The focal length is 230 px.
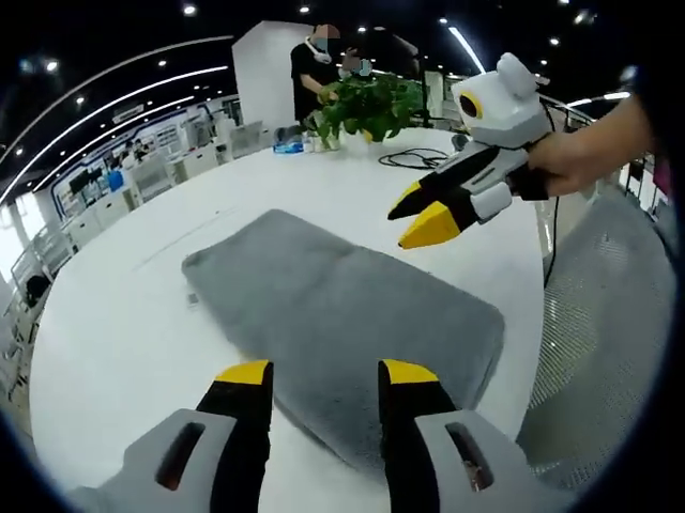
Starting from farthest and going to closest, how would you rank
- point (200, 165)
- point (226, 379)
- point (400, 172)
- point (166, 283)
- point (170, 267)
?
point (200, 165)
point (400, 172)
point (170, 267)
point (166, 283)
point (226, 379)

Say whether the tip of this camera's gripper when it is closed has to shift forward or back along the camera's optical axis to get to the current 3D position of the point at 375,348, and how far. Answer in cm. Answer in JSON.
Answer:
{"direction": "forward", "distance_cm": 5.7}

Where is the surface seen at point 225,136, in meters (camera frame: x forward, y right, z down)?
(2.311, -1.387, -1.565)

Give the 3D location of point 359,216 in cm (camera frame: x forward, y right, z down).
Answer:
(37.0, 3.9, -7.3)

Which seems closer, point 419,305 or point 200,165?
point 419,305

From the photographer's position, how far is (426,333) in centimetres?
18.0

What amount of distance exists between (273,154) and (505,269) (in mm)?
941

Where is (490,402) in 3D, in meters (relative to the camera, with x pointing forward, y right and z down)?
(0.125, 0.127, 0.117)

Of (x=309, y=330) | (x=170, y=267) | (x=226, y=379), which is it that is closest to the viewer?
(x=226, y=379)

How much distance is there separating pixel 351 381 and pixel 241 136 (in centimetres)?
292.8

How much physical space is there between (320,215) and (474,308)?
0.925 ft

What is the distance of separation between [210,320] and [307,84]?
160.7 centimetres

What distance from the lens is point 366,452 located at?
10.9 centimetres

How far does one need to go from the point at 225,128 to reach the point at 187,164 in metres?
0.808

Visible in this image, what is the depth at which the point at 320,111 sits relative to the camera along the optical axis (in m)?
0.666

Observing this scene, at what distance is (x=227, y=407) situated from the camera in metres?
0.063

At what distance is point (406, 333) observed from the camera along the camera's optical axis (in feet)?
0.610

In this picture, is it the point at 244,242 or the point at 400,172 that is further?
the point at 400,172

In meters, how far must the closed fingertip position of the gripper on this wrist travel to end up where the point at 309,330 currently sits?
0.086

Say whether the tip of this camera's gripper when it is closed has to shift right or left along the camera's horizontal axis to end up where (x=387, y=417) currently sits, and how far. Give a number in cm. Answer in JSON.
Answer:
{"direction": "right", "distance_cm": 2.2}

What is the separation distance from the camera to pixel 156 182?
1.844 m

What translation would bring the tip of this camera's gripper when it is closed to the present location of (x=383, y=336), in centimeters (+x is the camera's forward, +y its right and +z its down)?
(6.6, 4.5, 1.7)

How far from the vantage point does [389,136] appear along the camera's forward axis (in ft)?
2.323

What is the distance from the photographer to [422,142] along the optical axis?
2.959ft

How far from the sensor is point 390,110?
565 mm

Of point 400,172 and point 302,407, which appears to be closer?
point 302,407

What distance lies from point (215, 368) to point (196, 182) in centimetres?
83.1
